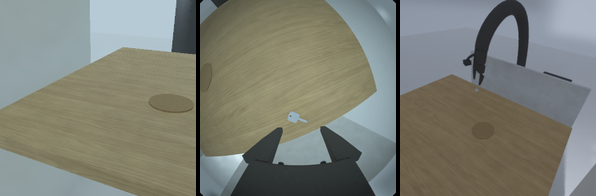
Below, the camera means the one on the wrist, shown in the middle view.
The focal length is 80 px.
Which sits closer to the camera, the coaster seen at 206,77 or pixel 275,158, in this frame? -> the coaster seen at 206,77
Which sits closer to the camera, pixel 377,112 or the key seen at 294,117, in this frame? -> the key seen at 294,117
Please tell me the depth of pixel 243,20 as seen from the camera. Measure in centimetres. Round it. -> roughly 16 cm
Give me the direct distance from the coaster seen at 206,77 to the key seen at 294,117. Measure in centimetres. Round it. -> roughly 32 cm
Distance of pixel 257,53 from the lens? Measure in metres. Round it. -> roughly 0.17 m
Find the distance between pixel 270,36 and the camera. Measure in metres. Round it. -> roughly 0.17 m
